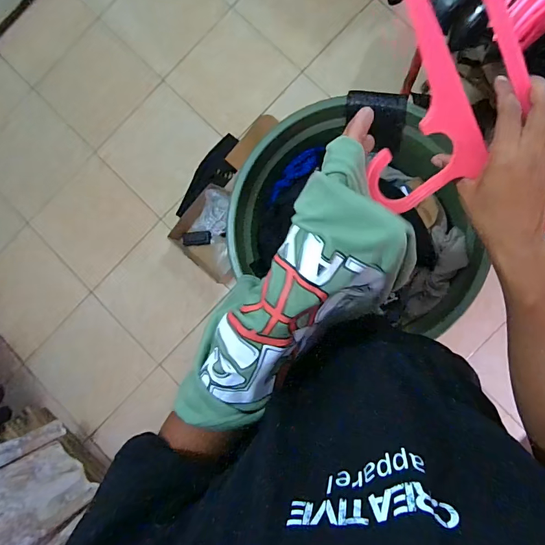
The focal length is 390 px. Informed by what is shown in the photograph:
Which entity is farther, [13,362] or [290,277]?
[13,362]

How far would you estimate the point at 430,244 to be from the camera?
2.275ft

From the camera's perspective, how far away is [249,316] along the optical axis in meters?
0.34

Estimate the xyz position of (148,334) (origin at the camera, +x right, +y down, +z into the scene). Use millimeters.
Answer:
(-537, 270, 1761)

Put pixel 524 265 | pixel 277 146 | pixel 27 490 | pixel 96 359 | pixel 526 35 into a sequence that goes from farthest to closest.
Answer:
1. pixel 96 359
2. pixel 27 490
3. pixel 277 146
4. pixel 526 35
5. pixel 524 265

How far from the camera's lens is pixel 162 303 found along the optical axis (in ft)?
5.61

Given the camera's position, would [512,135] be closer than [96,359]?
Yes

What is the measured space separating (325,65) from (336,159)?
1.43 m

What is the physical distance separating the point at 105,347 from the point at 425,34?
5.774 ft

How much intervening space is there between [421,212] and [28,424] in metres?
1.58

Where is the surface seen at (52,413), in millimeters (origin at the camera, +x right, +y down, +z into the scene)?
(-860, 557, 1623)

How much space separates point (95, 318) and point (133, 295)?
7.34 inches

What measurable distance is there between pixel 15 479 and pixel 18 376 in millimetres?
502

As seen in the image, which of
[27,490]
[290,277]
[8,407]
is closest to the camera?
[290,277]

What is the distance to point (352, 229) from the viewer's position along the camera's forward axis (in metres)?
0.29

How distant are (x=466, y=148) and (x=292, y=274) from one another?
0.22 m

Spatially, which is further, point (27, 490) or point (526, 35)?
point (27, 490)

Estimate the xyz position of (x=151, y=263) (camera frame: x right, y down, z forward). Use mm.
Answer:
(-484, -38, 1638)

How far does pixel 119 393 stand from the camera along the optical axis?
1825 millimetres

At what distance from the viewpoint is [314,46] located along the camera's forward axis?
5.474 feet

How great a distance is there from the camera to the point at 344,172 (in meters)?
0.31

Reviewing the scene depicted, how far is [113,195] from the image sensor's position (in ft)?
5.46

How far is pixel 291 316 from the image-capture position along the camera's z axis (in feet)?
1.04
